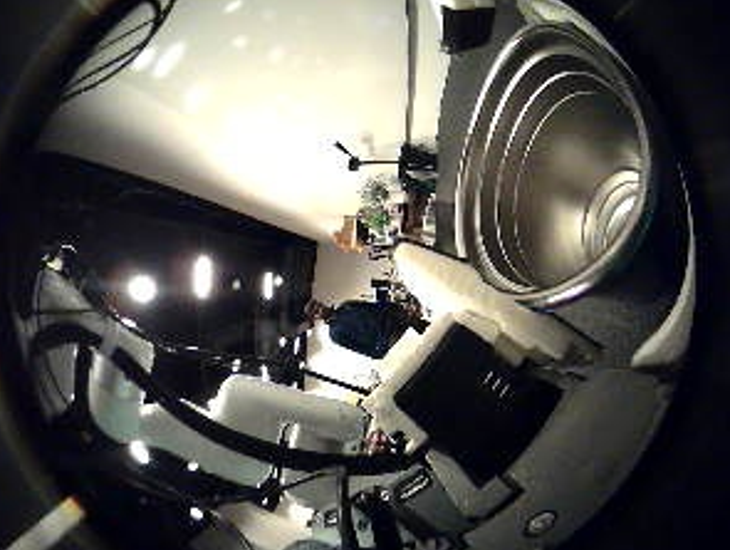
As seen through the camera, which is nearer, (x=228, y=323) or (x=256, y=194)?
(x=256, y=194)

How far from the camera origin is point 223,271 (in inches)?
131.31

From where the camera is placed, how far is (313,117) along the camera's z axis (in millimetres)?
825

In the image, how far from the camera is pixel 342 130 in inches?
37.03

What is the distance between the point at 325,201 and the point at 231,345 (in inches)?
154.77

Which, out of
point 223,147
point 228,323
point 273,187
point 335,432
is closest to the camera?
point 335,432

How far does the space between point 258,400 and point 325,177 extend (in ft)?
6.013

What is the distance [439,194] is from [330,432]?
79.7 centimetres

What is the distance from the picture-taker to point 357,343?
1.757 meters

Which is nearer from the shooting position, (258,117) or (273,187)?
(258,117)

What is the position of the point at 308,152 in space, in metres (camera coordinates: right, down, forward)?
(-0.423, -0.931, 1.204)

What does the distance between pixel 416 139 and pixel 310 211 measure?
2.272m

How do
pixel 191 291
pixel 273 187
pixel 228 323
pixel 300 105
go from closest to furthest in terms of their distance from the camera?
pixel 300 105 → pixel 273 187 → pixel 191 291 → pixel 228 323

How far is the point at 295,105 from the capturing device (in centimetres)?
71.2

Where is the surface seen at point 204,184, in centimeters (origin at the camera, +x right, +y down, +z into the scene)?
(-200.5, -112.7, 166.8)

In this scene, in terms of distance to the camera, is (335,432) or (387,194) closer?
(335,432)

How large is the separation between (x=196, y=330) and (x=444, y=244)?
14.210ft

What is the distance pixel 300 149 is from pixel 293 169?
367 mm

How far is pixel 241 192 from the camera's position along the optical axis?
2021 mm

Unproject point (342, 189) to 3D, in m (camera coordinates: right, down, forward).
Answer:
(-0.238, -0.942, 1.920)

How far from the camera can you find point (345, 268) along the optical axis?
22.695ft

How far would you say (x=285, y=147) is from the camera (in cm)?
112.4

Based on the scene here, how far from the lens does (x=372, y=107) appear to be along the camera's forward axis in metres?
0.742
